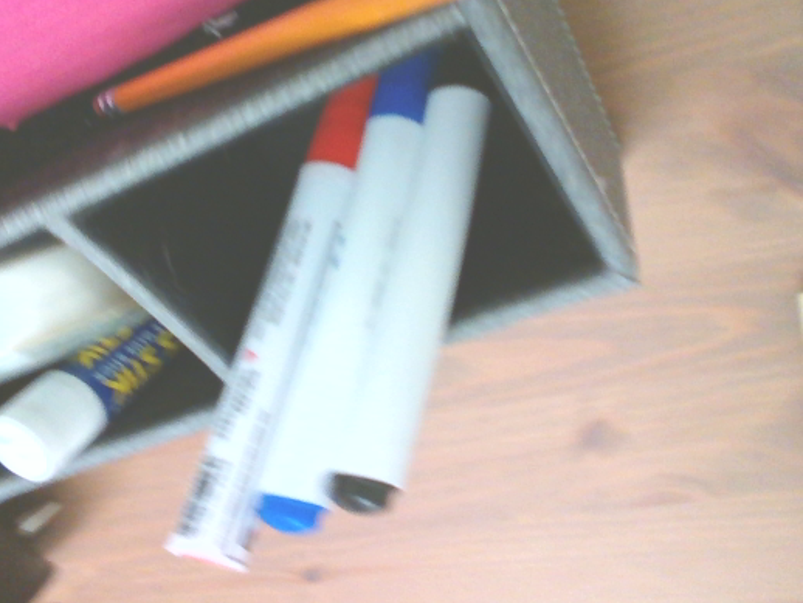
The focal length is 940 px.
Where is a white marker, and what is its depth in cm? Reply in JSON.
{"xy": [374, 448], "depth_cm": 17.9}
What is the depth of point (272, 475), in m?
0.187
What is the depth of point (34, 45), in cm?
22.6
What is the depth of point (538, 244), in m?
0.203
